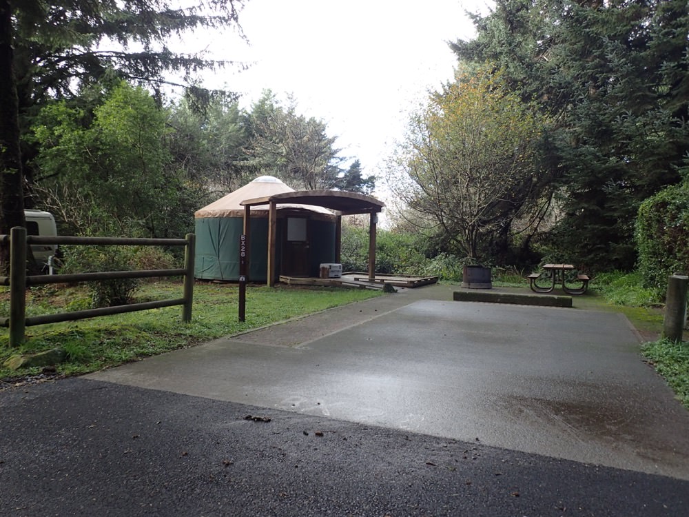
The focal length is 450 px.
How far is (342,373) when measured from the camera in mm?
3617

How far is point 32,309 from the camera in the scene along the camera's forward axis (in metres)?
6.28

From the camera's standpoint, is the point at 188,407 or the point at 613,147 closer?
the point at 188,407

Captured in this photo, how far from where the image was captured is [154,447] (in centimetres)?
224

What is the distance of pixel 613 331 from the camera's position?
5.71 meters

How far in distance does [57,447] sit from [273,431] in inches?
41.0

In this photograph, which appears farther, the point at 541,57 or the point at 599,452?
the point at 541,57

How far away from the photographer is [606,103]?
12.5 metres

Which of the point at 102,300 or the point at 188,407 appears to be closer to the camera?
the point at 188,407

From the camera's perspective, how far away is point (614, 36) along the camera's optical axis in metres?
12.3

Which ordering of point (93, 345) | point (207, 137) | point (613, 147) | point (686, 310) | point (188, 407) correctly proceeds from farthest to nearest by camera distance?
point (207, 137), point (613, 147), point (686, 310), point (93, 345), point (188, 407)

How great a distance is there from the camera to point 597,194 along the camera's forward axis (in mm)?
12609

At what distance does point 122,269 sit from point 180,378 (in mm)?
3238

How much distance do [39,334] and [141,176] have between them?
960 cm

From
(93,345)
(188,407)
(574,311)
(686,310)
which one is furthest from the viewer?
(574,311)

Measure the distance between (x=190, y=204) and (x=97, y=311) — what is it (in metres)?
13.0

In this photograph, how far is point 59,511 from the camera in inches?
66.9

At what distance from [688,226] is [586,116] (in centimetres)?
727

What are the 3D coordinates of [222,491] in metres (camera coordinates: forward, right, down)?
(1.86, -0.50, 0.95)

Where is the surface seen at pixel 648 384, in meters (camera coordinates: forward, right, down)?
(3.47, 2.32, 0.96)

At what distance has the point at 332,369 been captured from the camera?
12.3 ft

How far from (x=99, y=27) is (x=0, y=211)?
22.7ft

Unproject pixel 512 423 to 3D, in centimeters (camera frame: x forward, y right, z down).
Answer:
(264, 98, 96)
